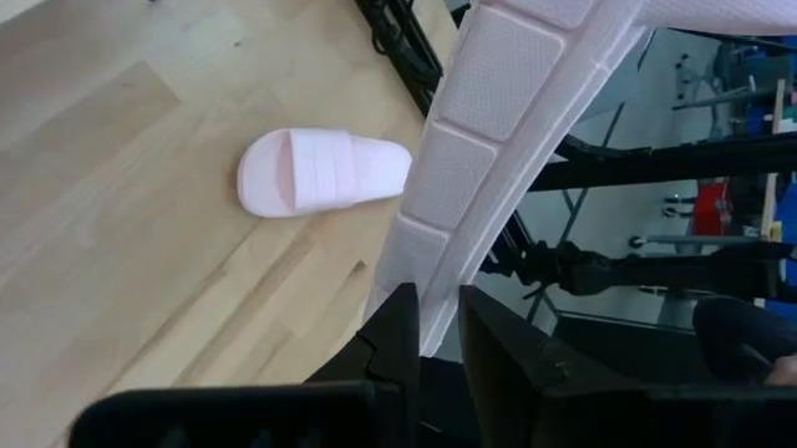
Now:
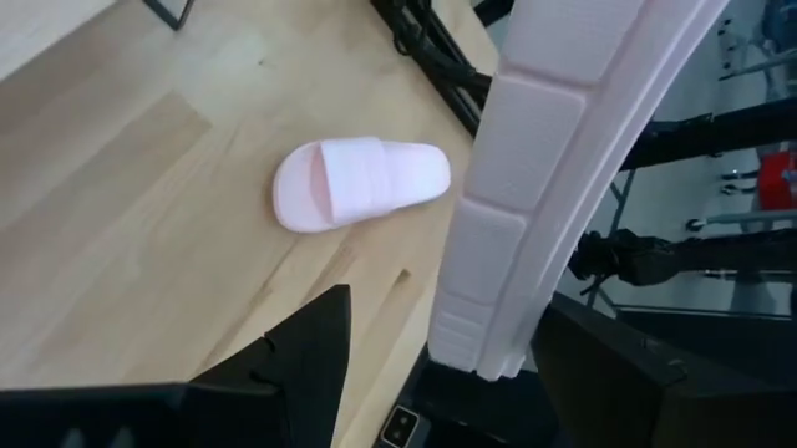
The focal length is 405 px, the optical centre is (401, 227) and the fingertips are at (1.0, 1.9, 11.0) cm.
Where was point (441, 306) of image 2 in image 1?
[376, 299]
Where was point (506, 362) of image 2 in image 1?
[426, 343]
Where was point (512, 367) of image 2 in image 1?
[430, 348]
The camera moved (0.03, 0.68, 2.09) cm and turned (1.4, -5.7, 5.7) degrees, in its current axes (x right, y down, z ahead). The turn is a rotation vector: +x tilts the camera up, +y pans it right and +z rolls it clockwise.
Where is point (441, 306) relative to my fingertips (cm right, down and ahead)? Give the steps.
In image 1: (376, 299)
Lens distortion: small, but the parallax is too slight for a reliable depth
Depth by eye ≈ 10.2 cm
Right of the camera = (x - centre x) * depth / focal length = (441 - 401) * 10.2 / 405 = 1.0 cm
Down from the camera = (y - centre y) * depth / focal length = (306 - 227) * 10.2 / 405 = 2.0 cm
Offset = (right, down, depth) - fingertips = (1.0, 2.0, 10.2) - (1.0, 1.9, 11.0) = (0.0, 0.1, -0.8) cm
Between the fingers? yes
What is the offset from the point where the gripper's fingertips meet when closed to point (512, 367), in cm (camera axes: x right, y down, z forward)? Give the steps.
In image 1: (430, 348)
Lens distortion: small, but the parallax is too slight for a reliable depth
Depth by eye ≈ 10.8 cm
Right of the camera = (x - centre x) * depth / focal length = (512 - 401) * 10.8 / 405 = 3.0 cm
Down from the camera = (y - centre y) * depth / focal length = (367 - 227) * 10.8 / 405 = 3.7 cm
Offset = (right, down, depth) - fingertips = (3.0, 3.7, 10.8) - (1.0, 1.9, 11.0) = (2.0, 1.8, -0.2) cm
Between the fingers? maybe
